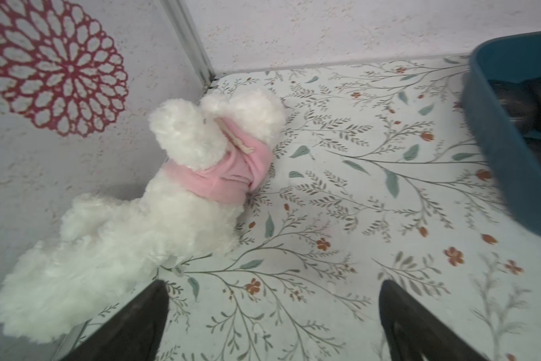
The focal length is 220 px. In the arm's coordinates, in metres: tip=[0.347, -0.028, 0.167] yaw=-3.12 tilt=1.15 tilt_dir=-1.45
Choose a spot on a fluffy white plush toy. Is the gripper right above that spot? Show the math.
Fluffy white plush toy: at (76, 274)
Going straight down, the gripper lands at: (312, 325)
Gap right in the image ≈ -0.177 m
Gap up in the image ≈ 0.028 m
Image right, in the arm's axes = (cos(yaw), sin(yaw)) = (cos(-3.12), sin(-3.12)) = (-1.000, -0.022)
Image up, in the arm's axes = (-sin(yaw), cos(yaw)) = (0.022, -1.000)
Move = gap right * image right + gap up * image up = -0.177 * (-1.000, -0.022) + 0.028 * (0.022, -1.000) = (0.178, -0.024) m
New position = tip + move = (0.347, -0.028) + (0.178, -0.024) = (0.525, -0.052) m
Distance to move = sqrt(0.178^2 + (-0.024)^2) = 0.180 m
Lined up (within 0.02 m)? 0.180 >= 0.02, so no
